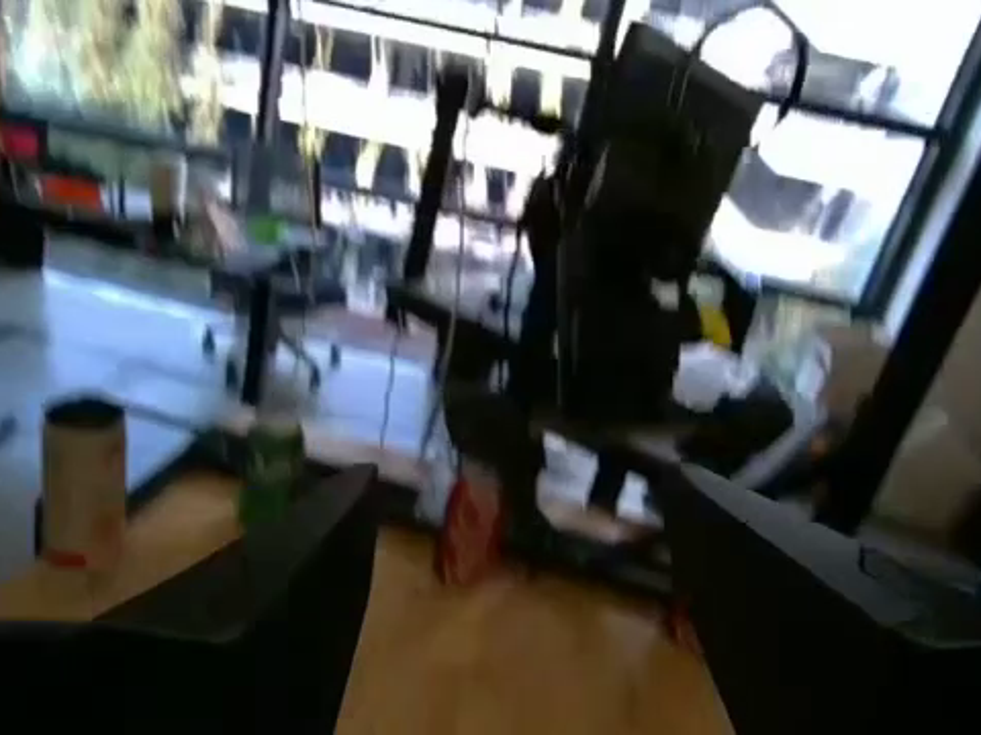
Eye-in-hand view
[request] Determine the length of the white can at (80, 419).
[reply] 0.139 m
